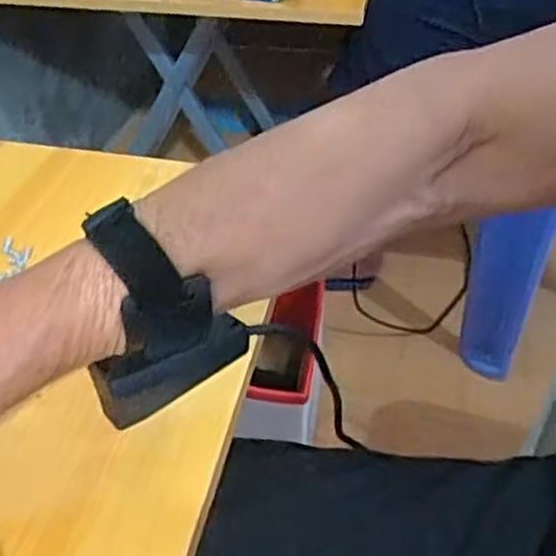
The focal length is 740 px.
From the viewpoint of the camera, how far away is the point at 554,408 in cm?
76.7

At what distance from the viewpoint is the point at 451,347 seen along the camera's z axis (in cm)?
107.7

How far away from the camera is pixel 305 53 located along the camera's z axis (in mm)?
1294

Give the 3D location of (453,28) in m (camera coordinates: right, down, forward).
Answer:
(0.209, -0.300, 0.879)

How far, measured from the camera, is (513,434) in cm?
98.4

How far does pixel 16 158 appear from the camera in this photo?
20.98 inches

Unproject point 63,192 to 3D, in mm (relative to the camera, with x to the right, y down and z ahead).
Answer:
(-148, -59, 496)

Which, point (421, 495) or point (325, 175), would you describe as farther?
point (421, 495)

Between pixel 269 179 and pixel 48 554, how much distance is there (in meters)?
0.173

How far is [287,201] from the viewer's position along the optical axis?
280mm

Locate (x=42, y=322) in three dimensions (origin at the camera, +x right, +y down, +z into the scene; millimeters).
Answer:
(-87, 16, 269)

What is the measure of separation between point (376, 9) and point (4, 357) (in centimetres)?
73.4

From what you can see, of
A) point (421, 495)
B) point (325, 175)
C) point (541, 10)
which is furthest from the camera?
point (541, 10)

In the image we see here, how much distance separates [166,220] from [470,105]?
0.122 metres

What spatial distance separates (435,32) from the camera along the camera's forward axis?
2.909 ft

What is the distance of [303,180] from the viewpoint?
0.277m

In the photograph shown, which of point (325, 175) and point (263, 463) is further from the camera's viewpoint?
point (263, 463)

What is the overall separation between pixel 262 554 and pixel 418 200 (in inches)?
7.58

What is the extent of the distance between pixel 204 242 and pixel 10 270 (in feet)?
0.671

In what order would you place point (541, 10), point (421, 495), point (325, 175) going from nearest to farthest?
point (325, 175)
point (421, 495)
point (541, 10)

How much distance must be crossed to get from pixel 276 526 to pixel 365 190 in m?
0.186

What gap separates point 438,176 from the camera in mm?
297
